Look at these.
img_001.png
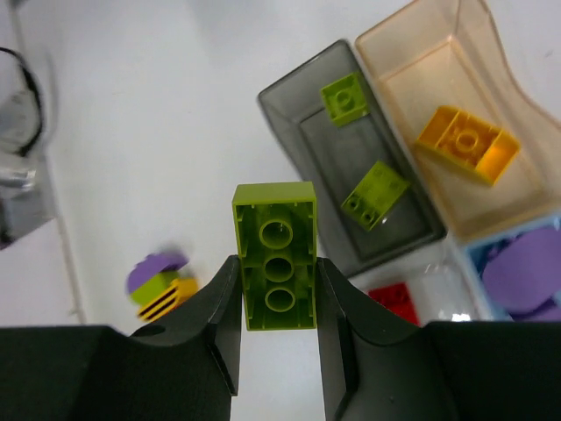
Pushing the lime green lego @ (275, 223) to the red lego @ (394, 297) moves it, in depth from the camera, farther
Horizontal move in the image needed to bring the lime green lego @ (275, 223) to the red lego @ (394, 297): right.
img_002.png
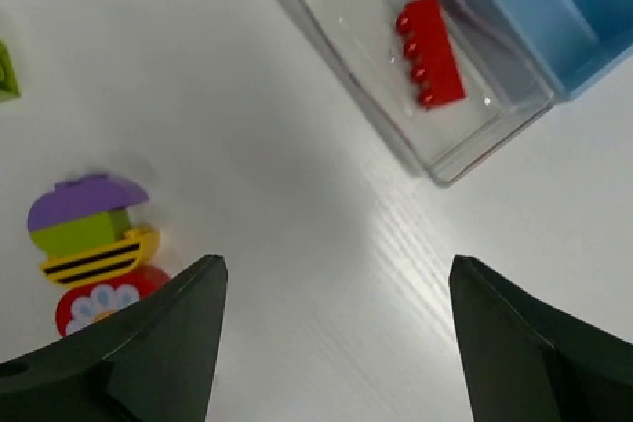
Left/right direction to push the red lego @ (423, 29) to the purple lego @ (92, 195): left.
